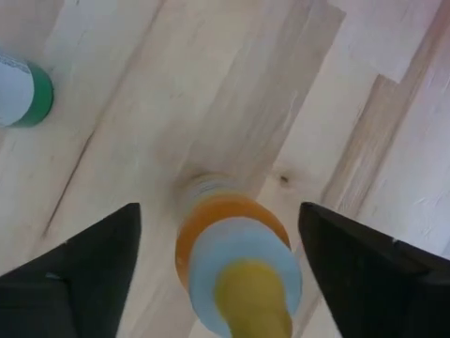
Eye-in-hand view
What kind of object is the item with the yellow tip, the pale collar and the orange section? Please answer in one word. Bottle
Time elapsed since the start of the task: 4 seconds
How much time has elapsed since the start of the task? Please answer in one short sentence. The elapsed time is 4 seconds.
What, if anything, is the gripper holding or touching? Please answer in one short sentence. The gripper does not appear to be holding or touching anything.
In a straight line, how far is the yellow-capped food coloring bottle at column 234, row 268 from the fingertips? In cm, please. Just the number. 4
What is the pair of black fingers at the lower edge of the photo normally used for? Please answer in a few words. Grasping and holding objects
